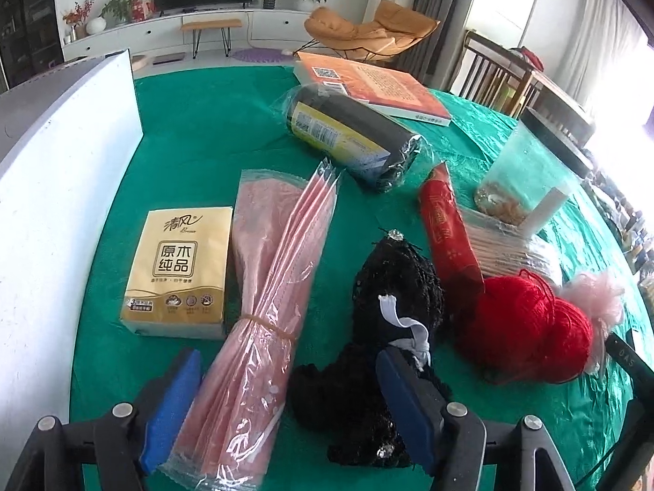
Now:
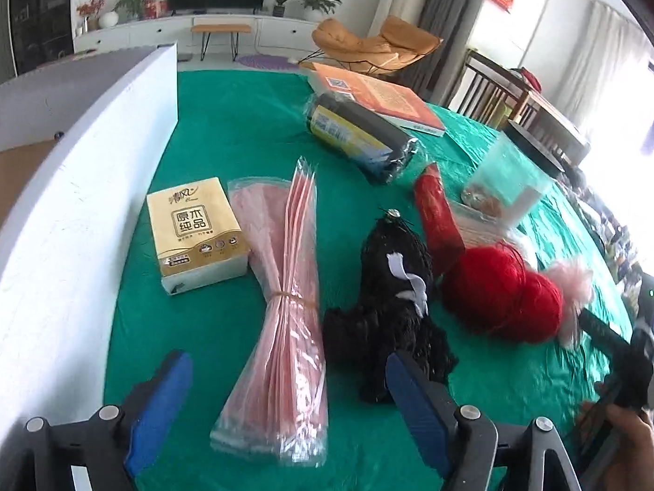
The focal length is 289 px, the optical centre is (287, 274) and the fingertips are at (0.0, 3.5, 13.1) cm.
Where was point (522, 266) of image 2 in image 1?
[552, 298]
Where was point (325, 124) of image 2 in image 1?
[307, 124]
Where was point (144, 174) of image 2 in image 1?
[99, 205]
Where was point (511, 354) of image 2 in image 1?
[530, 393]
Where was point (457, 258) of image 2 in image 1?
[474, 294]
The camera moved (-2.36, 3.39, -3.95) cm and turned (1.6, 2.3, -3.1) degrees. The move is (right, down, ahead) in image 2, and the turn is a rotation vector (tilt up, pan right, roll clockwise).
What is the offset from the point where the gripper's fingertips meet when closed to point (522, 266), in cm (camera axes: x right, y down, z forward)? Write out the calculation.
Same point in image 1: (552, 298)
Lens distortion: too large to triangulate
Depth by eye ≈ 16.8 cm
Right of the camera ≈ 18.2 cm
Down from the camera ≈ -0.6 cm
From the fingertips = (right, down, depth) − fingertips = (18.2, -0.6, 16.8) − (0.0, 3.5, 13.1) = (18.2, -4.1, 3.7) cm
If I closed now, would that point be between the fingertips? no
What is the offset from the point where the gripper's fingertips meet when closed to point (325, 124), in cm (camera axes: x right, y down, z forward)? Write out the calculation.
Same point in image 1: (307, 124)
Lens distortion: too large to triangulate
Depth by eye ≈ 26.9 cm
Right of the camera ≈ 4.0 cm
Down from the camera ≈ -15.6 cm
From the fingertips = (right, down, depth) − fingertips = (4.0, -15.6, 26.9) − (0.0, 3.5, 13.1) = (4.0, -19.1, 13.8) cm
If I closed now, would that point be between the fingertips? no
